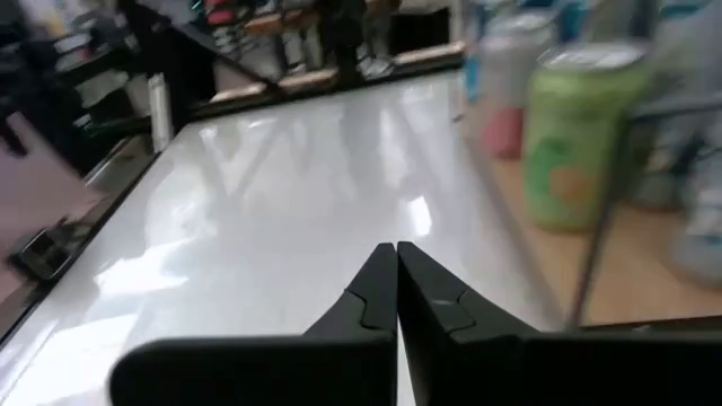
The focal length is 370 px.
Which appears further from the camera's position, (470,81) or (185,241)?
(470,81)

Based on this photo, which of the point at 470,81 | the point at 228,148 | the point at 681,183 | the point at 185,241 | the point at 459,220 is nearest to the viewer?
the point at 681,183

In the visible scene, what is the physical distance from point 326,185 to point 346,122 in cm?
18.4

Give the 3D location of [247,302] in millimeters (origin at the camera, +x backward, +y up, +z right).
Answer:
(-334, -92, -101)

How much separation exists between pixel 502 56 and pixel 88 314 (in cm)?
46.5

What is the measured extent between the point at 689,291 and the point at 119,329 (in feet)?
1.446

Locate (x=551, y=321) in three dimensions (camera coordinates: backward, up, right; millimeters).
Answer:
(-264, -87, 141)

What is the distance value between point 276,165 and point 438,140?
23.4 centimetres

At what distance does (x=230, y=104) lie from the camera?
2.564 ft

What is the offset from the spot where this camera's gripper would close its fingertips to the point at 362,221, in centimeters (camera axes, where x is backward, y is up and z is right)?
(-28.8, -0.2, -0.6)

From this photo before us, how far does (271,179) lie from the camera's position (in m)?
0.506

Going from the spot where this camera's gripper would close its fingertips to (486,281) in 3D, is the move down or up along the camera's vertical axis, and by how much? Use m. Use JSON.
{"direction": "down", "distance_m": 0.047}

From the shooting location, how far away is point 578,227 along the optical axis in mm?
265

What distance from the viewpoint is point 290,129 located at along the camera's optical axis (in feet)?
2.091

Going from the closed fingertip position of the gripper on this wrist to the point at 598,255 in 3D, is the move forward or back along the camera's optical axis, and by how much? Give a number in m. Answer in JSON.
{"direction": "forward", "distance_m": 0.087}

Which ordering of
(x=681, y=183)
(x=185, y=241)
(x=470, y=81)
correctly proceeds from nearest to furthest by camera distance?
1. (x=681, y=183)
2. (x=185, y=241)
3. (x=470, y=81)

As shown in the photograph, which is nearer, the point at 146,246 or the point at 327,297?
the point at 327,297

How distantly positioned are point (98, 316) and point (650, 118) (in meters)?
0.453

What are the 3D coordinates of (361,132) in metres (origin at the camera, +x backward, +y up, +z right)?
(-0.570, 0.109, 0.005)

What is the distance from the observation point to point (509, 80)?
327 millimetres

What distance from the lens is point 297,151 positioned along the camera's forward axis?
56.1 cm

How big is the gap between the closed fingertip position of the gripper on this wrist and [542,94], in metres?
0.193

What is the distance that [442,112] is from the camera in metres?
0.574

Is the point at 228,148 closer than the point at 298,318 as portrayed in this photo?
No

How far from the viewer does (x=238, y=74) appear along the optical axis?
33.29 inches

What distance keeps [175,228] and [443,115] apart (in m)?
0.414

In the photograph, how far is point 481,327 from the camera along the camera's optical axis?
0.062m
